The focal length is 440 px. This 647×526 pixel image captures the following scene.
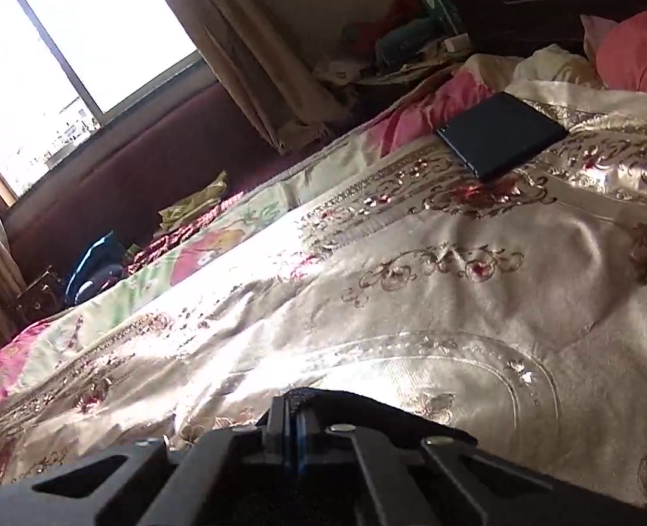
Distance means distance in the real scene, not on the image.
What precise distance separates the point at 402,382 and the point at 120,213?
184.9 centimetres

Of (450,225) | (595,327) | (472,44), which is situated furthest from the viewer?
(472,44)

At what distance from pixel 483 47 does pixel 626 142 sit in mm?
855

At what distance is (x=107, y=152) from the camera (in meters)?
1.898

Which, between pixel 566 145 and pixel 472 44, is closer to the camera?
pixel 566 145

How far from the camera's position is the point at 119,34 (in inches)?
74.12

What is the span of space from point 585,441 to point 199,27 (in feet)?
6.409

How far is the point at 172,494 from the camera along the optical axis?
0.059 m

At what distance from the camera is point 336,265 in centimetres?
57.3

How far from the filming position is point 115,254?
1.701 meters

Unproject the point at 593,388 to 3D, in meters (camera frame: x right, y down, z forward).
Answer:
(0.191, 0.082, 0.261)

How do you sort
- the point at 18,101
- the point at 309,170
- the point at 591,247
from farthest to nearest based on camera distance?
the point at 18,101 > the point at 309,170 > the point at 591,247

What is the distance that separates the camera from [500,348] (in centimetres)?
35.1

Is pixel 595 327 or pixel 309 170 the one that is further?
pixel 309 170

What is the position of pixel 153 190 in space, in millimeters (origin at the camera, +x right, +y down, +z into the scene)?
(-761, -340, 1901)

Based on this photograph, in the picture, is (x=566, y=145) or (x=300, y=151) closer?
(x=566, y=145)

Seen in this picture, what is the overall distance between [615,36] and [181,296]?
85.7 cm

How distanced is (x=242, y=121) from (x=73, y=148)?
97.1 cm

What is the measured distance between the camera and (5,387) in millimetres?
922

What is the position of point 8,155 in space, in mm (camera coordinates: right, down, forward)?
(-1735, -647, 1982)

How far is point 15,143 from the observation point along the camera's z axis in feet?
6.465

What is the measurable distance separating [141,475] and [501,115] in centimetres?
76.6

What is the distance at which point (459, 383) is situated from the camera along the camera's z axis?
0.338 meters
